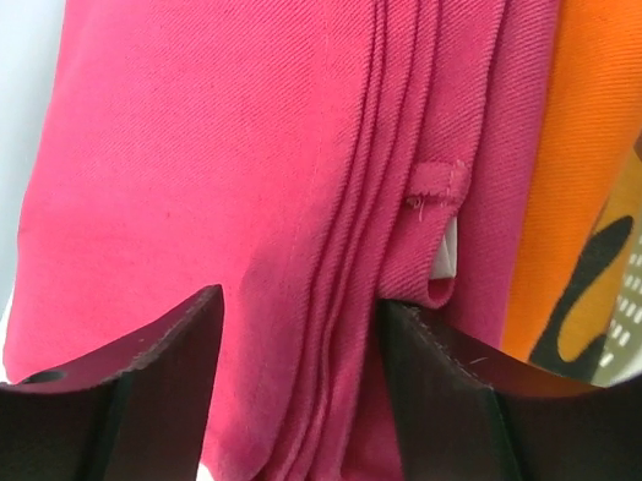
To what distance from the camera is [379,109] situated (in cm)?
13.5

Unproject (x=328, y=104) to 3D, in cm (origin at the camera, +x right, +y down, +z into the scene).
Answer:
(0.2, -4.0, 14.0)

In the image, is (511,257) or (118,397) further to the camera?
(511,257)

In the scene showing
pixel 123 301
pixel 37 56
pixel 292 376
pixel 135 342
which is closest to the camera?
pixel 135 342

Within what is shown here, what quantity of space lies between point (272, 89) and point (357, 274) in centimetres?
6.9

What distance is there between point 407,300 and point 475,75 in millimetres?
66

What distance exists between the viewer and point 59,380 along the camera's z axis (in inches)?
3.13

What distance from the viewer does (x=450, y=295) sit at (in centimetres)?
14.4

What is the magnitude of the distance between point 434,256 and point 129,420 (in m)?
0.091

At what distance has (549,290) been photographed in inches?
6.15

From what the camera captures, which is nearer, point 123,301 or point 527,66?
point 527,66

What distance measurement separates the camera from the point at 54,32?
44.3cm

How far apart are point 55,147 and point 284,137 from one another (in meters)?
0.128

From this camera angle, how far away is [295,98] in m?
0.155

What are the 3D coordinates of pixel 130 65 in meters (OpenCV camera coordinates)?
(-0.079, -0.073, 0.193)

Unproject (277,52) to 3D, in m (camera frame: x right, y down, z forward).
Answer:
(-0.014, -0.063, 0.157)

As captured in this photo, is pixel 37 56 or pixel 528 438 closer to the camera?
pixel 528 438

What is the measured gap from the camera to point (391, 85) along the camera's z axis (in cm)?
13.3

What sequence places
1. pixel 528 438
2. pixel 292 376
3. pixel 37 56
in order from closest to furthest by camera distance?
1. pixel 528 438
2. pixel 292 376
3. pixel 37 56

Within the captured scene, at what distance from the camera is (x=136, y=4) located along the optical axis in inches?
7.42

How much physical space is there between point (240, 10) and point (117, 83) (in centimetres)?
7.0

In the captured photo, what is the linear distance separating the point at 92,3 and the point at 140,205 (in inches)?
3.97

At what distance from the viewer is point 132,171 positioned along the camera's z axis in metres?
0.199
